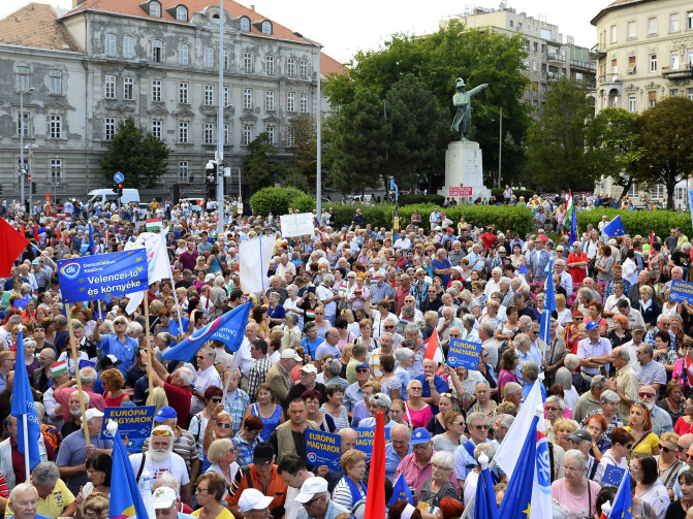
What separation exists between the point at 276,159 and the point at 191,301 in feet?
213

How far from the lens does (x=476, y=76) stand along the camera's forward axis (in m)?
61.9

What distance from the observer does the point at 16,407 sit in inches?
301

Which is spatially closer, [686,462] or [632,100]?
[686,462]

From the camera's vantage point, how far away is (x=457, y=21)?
6516 centimetres

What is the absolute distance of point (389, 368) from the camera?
9.97 metres

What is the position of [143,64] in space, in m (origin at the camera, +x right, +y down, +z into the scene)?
(-15.60, -14.98, 72.74)

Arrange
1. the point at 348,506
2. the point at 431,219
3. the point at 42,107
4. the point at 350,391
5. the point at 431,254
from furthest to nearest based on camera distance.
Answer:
the point at 42,107 → the point at 431,219 → the point at 431,254 → the point at 350,391 → the point at 348,506

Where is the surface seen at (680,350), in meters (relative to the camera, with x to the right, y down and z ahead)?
(3.99, 1.09, 11.17)

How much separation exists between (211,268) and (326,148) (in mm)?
48839

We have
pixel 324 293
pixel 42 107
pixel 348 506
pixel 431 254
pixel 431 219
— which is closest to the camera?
pixel 348 506

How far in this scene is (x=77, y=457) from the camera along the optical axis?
804 centimetres

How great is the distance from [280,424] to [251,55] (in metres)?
73.5

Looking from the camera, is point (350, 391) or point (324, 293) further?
point (324, 293)

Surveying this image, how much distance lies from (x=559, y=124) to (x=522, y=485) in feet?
193

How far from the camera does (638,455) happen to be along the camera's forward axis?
22.5 ft

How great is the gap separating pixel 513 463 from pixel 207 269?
1274 centimetres

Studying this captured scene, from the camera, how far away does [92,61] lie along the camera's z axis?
70632 mm

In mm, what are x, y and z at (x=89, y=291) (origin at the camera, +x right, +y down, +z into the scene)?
(-2695, 336, 9952)

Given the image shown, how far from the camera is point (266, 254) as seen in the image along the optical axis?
15.1 meters

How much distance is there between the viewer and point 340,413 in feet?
29.3

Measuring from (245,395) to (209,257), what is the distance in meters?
10.4

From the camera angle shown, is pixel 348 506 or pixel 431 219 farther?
pixel 431 219
